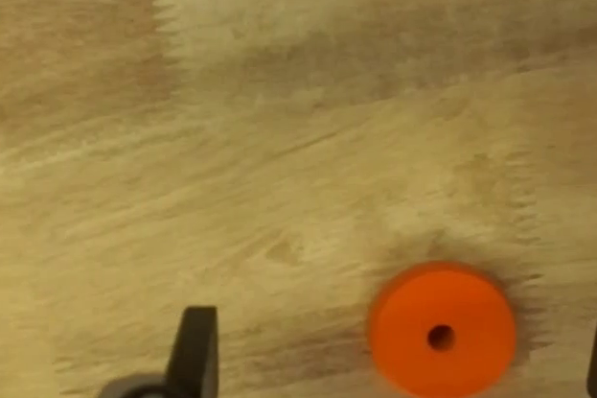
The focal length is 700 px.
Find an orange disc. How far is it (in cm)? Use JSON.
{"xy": [442, 325], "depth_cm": 18.4}
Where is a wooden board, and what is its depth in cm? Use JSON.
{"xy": [41, 121], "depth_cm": 18.9}
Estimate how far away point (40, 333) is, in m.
0.201
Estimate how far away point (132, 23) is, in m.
0.182
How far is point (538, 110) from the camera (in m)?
0.178
